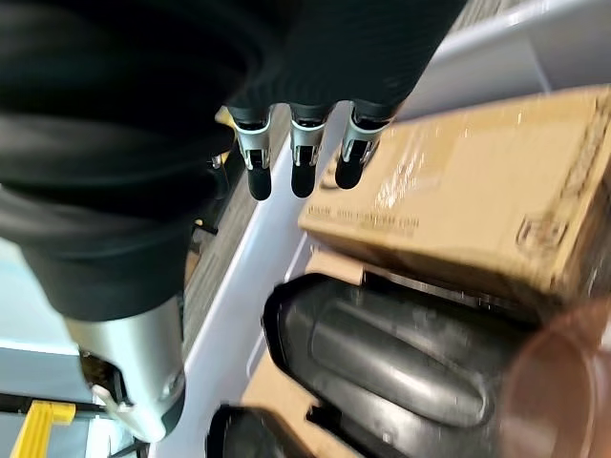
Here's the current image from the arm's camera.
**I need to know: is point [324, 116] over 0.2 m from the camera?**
no

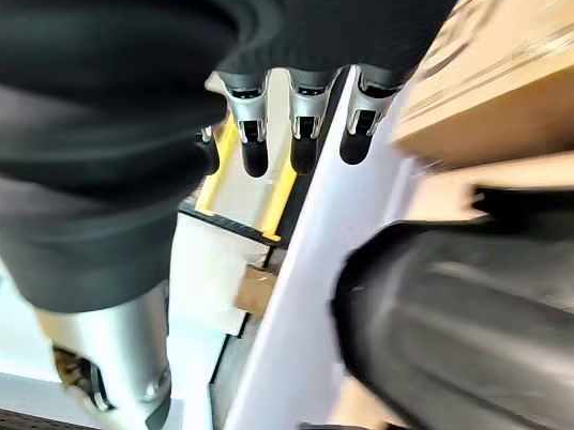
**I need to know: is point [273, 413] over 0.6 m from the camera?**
no

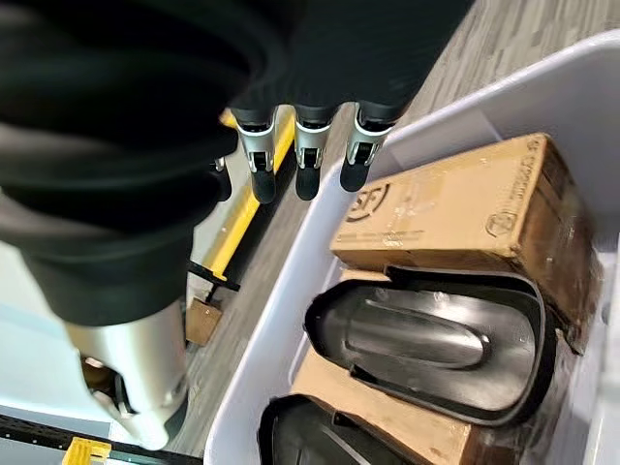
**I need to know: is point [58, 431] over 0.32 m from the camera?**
yes

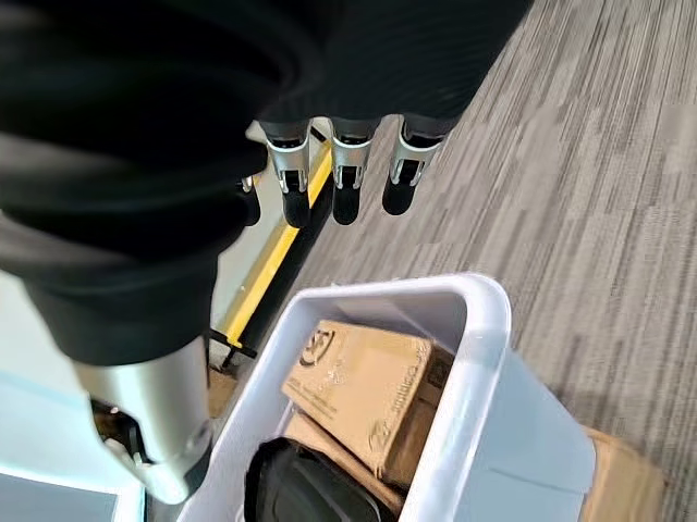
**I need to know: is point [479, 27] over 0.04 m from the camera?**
yes

